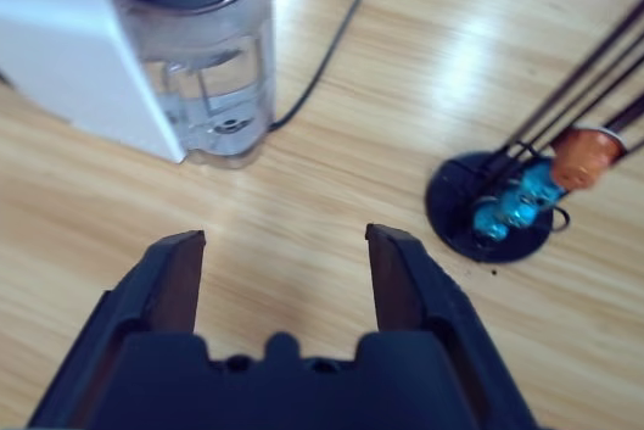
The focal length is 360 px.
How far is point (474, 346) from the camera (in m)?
0.069
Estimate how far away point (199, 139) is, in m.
0.311
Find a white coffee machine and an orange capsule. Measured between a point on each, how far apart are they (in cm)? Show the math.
White coffee machine: pixel (139, 39), depth ≈ 21.3 cm
Orange capsule: pixel (586, 151), depth ≈ 19.7 cm
Difference across the image ≈ 26.2 cm
Depth difference = 21.3 − 19.7 = 1.6 cm
Straight-line distance = √(difference across the image² + depth difference²) = √(26.2² + 1.6²) = 26.2 cm
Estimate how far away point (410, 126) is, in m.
0.360
